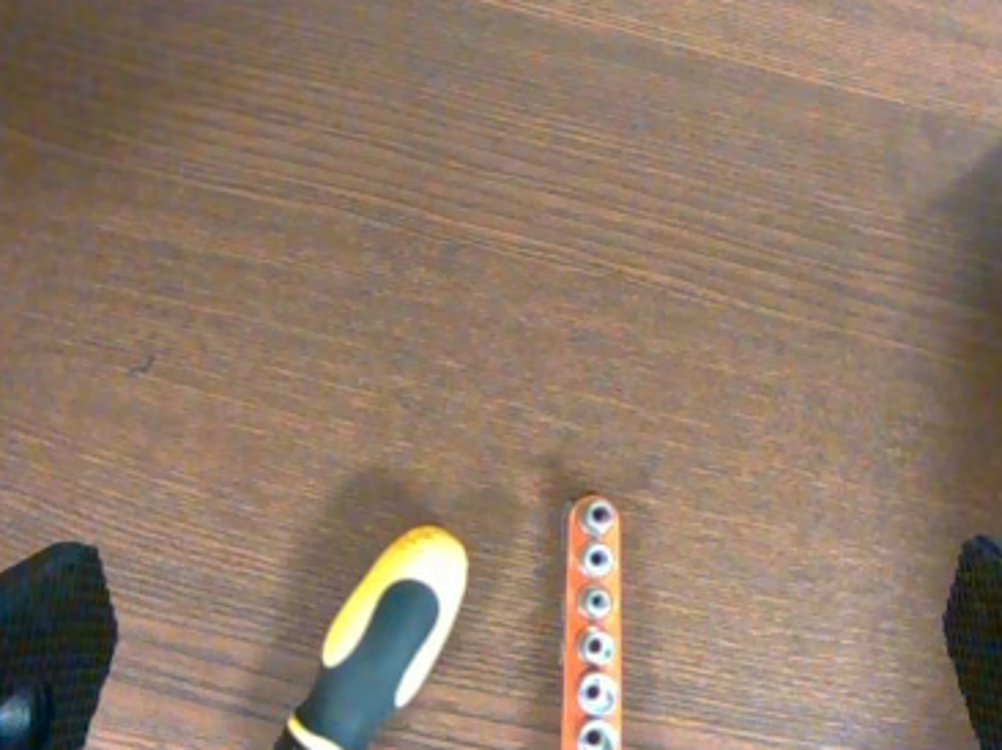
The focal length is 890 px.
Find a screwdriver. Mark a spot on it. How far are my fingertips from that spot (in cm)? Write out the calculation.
Where the fingertips would meet: pixel (529, 587), depth ≈ 9.5 cm
Screwdriver: pixel (384, 641), depth ≈ 24.6 cm
Ahead = object depth - fingertip depth = 24.6 - 9.5 = 15.1 cm
Right of the fingertips ≈ -4.2 cm
Down from the fingertips ≈ 6.9 cm
Straight-line distance = √(ahead² + right² + down²) = √(15.1² + (-4.2)² + 6.9²) = 17.1 cm
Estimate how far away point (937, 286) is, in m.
0.333
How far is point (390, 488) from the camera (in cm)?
28.8
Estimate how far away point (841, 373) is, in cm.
31.7
